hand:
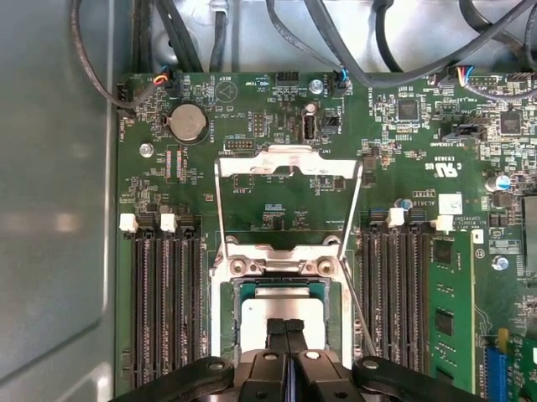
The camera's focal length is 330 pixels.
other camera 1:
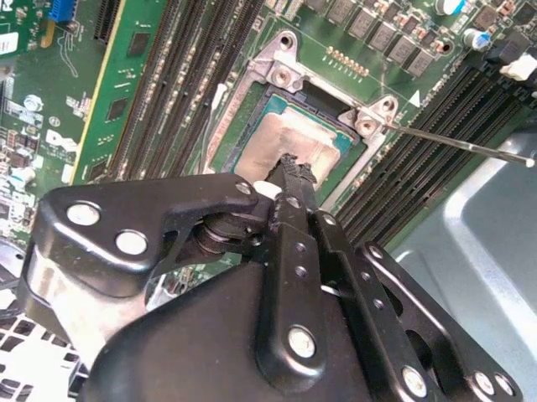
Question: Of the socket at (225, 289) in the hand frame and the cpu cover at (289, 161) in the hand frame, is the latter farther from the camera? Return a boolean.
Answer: false

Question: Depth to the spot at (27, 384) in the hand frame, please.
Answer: ~118 millimeters

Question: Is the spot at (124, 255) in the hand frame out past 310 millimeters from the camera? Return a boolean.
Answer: false

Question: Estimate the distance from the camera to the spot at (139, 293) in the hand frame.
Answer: ~178 millimeters

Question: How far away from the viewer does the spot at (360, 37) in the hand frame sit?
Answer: ~200 millimeters

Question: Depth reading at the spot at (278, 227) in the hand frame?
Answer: ~183 millimeters

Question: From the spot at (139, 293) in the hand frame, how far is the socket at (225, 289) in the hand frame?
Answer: ~46 millimeters

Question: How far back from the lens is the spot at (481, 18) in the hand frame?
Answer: ~174 millimeters

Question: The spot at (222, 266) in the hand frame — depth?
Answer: ~178 millimeters

